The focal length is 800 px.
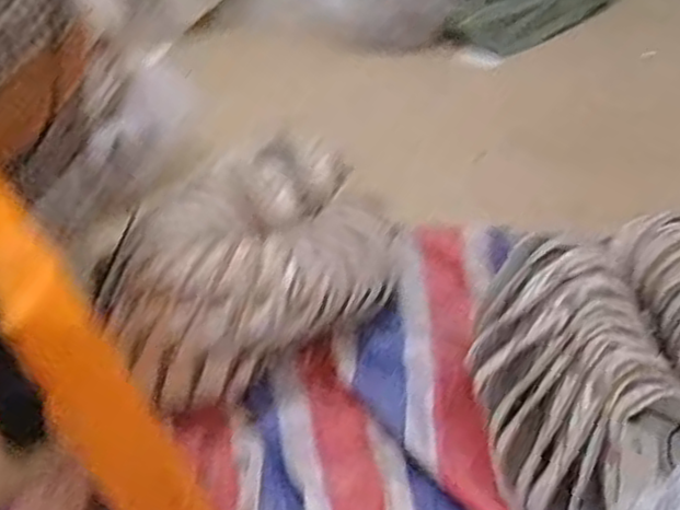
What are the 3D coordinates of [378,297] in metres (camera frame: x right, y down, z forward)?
(0.054, 0.059, 1.129)

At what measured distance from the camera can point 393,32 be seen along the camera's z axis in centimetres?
174.2

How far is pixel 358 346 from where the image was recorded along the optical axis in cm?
110.1

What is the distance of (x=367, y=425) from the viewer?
3.371 ft

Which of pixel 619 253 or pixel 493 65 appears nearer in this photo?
pixel 619 253

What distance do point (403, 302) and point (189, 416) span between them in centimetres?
32.9

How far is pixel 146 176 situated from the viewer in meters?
1.45

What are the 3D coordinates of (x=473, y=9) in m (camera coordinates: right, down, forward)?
(0.287, -0.528, 1.703)

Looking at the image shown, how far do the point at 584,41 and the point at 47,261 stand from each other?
1440mm

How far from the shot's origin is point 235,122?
64.78 inches

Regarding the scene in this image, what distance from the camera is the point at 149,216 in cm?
109.7

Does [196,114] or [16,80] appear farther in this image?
[196,114]

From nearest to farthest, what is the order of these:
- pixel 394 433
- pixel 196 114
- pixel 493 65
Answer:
pixel 394 433 → pixel 196 114 → pixel 493 65

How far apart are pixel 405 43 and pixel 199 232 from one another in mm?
843

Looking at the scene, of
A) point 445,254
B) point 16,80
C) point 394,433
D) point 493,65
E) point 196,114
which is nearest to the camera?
point 16,80

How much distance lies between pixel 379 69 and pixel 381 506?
1.09m

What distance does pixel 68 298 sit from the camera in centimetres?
69.2

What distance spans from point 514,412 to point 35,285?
1.753ft

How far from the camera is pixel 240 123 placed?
5.433ft

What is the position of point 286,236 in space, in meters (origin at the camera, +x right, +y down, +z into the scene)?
(-0.072, -0.025, 1.089)

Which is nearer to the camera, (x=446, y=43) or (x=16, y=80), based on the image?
(x=16, y=80)

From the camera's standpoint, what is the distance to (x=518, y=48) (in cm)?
174.0

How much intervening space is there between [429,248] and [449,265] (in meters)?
0.04
